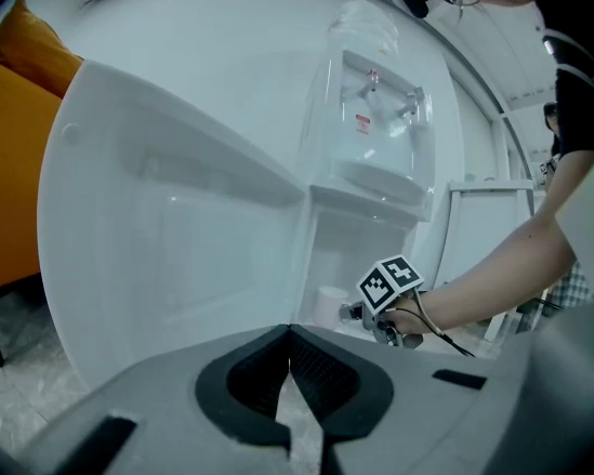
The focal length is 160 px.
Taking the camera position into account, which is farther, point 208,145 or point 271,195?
point 271,195

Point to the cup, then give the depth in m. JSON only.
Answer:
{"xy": [329, 302], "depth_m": 0.406}

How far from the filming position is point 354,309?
30.3 centimetres

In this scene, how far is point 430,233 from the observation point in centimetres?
82.8

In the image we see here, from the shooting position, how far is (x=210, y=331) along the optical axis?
6.44 inches

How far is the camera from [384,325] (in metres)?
0.231

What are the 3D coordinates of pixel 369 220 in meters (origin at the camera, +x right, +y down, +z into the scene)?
(0.165, -0.040, 0.359)

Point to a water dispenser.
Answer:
[373, 133]

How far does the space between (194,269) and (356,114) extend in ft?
1.323

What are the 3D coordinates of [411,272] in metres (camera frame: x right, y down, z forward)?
(0.186, 0.054, 0.233)

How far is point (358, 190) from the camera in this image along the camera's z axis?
0.272 metres

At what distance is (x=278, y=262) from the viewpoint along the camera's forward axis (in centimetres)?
26.3

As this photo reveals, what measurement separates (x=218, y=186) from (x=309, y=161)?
171 millimetres

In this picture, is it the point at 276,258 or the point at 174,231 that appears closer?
the point at 174,231

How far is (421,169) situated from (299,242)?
1.125 ft

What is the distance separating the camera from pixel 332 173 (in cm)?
26.5

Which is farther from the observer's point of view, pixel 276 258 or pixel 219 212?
pixel 276 258

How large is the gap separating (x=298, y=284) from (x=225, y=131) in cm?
26.9

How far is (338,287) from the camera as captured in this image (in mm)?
465
